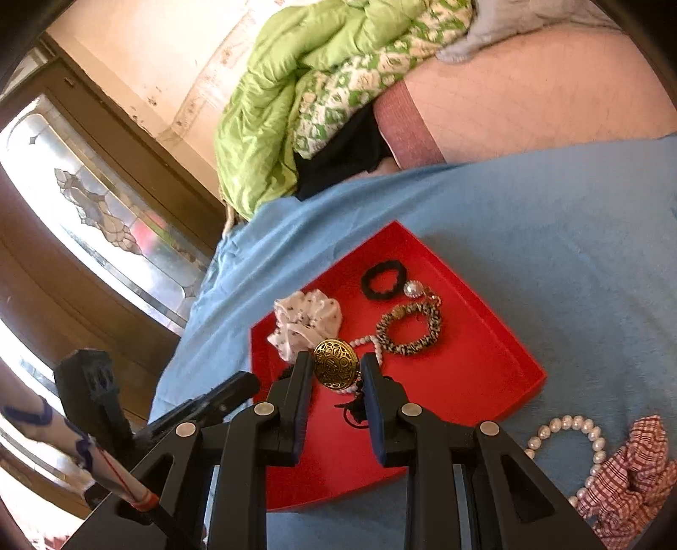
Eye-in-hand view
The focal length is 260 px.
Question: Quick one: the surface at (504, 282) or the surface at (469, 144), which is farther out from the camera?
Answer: surface at (469, 144)

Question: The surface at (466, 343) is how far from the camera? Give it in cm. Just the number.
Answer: 19.1

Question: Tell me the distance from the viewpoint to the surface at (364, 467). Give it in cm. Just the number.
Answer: 17.6

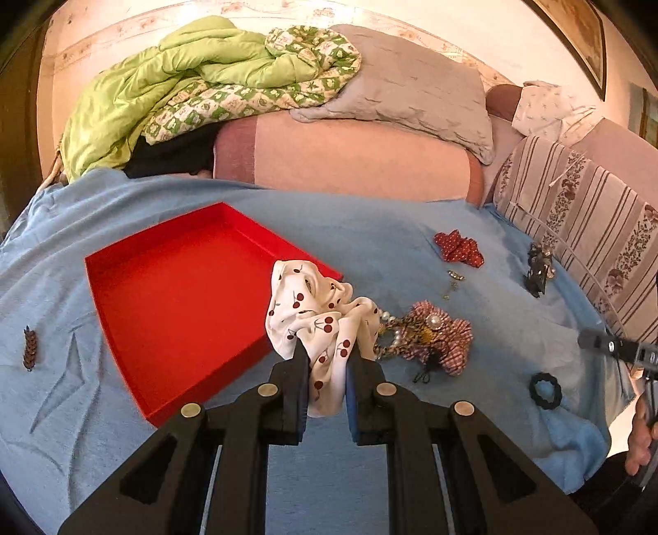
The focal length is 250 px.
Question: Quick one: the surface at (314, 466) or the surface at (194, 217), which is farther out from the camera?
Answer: surface at (194, 217)

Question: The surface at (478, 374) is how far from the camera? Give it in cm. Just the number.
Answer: 23.2

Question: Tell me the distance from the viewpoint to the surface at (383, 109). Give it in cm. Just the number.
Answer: 51.9

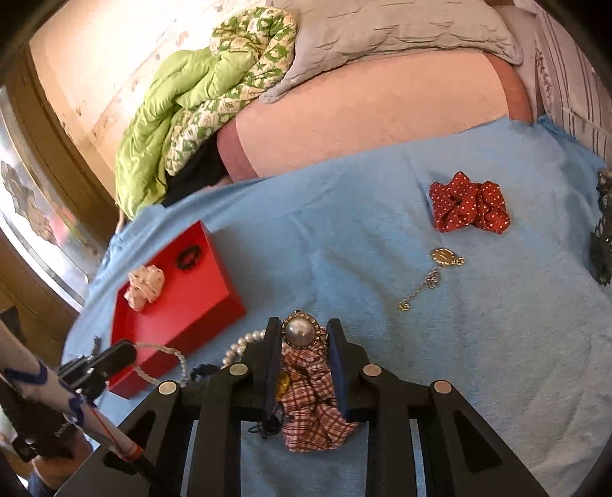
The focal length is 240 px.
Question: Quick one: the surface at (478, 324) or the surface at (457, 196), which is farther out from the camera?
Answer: surface at (457, 196)

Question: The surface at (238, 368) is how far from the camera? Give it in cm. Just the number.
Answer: 7.5

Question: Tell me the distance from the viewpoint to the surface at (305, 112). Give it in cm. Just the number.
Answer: 41.9

